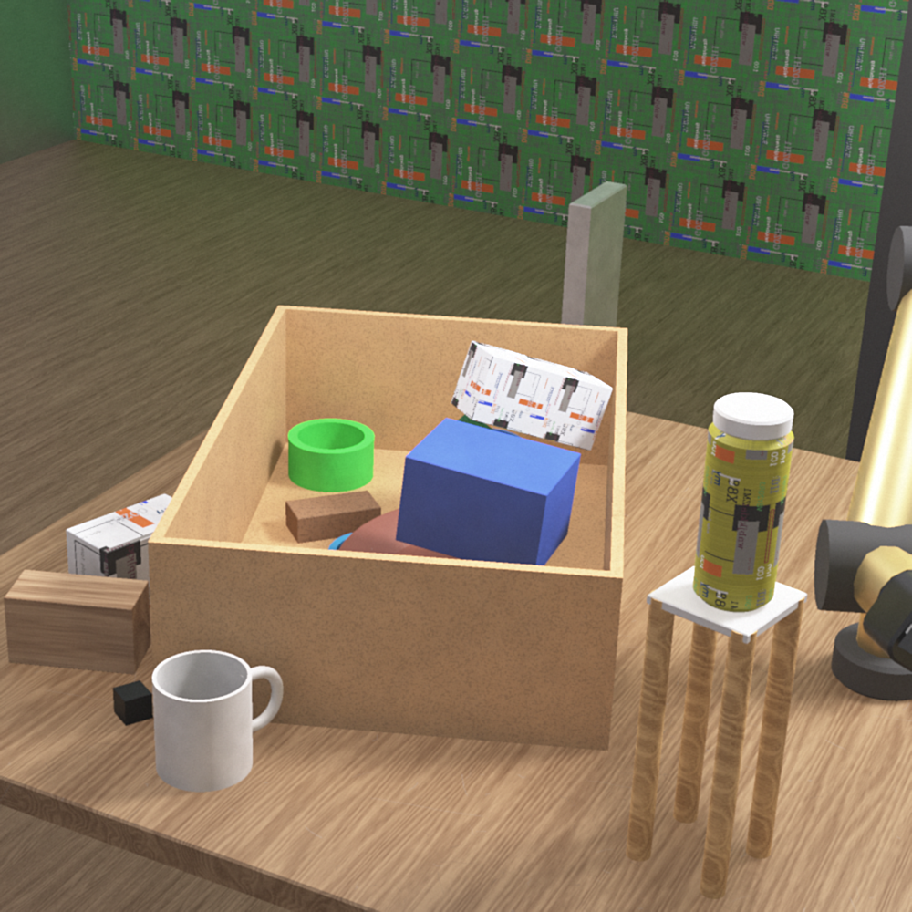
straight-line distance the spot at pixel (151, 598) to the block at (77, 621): 0.12m
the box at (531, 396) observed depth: 1.82m
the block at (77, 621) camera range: 1.62m
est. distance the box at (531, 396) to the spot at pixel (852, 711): 0.45m
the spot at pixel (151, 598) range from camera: 1.53m
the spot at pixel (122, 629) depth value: 1.62m
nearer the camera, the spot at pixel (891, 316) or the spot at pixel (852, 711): the spot at pixel (852, 711)
